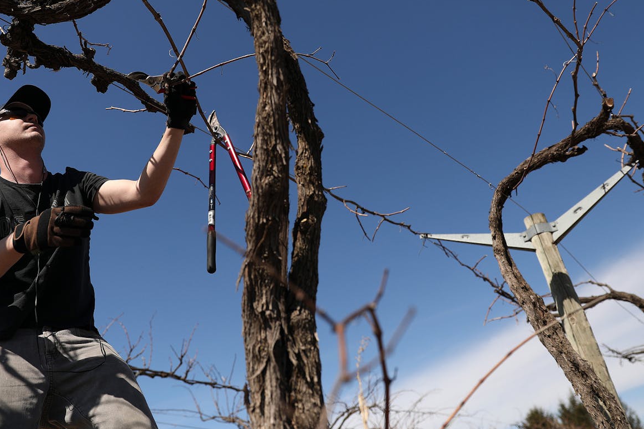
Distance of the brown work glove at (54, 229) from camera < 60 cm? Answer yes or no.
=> no
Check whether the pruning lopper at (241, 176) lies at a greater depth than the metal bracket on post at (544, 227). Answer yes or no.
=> no
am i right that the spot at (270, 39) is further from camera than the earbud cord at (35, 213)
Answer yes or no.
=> no
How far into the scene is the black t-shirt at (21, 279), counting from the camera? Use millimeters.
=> 1863 mm
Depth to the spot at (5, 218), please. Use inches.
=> 76.0 in
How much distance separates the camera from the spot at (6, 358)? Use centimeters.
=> 176.6 cm
